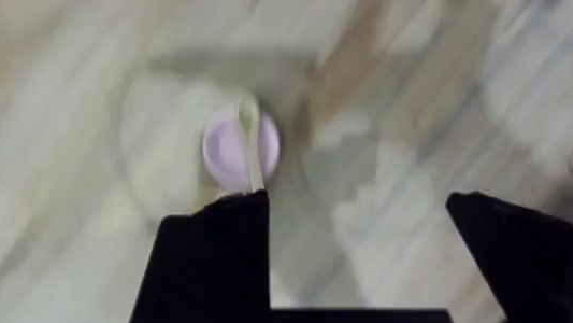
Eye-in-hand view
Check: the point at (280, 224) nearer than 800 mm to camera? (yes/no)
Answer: Yes.
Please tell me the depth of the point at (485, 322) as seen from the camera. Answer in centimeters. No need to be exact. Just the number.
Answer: 47
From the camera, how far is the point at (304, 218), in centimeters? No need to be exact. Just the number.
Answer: 43
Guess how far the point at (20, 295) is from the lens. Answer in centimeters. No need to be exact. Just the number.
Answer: 40
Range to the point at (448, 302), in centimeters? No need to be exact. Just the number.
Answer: 46
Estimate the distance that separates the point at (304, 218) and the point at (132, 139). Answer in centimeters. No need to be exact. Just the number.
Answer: 20
